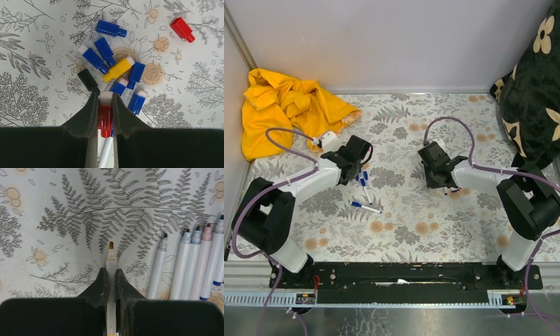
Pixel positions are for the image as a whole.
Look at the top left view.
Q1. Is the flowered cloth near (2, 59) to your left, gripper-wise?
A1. yes

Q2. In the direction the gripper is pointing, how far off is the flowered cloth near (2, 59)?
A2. 1.8 in

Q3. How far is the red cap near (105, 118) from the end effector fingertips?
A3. 1.0 in

